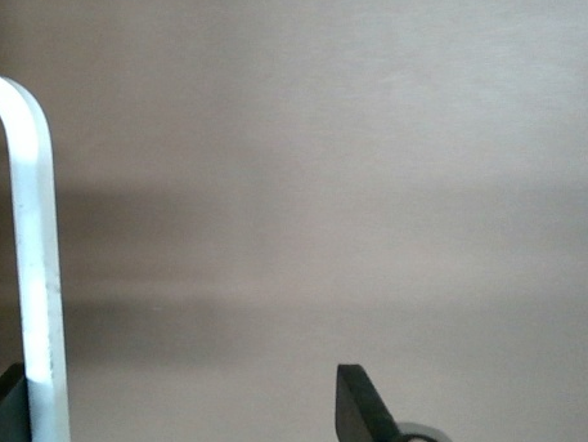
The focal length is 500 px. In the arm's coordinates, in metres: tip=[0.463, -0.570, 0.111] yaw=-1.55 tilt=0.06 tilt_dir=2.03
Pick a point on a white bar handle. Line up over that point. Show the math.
White bar handle: at (13, 102)
Where the gripper would land: (215, 293)
Error right in the image ≈ -0.039 m
Error up in the image ≈ 0.094 m
Image right, in the arm's axes = (cos(yaw), sin(yaw)) = (cos(-1.55), sin(-1.55)) = (0.021, -1.000)
Image up, in the arm's axes = (-sin(yaw), cos(yaw)) = (1.000, 0.021)
Move = error right × image right + error up × image up = -0.039 × (0.021, -1.000) + 0.094 × (1.000, 0.021) = (0.093, 0.041) m
Target = tip + move = (0.463, -0.570) + (0.093, 0.041) = (0.556, -0.529) m
Length of the move = √(0.093² + 0.041²) = 0.102 m
Already lined up (within 0.02 m)? 0.102 ≥ 0.02, so no
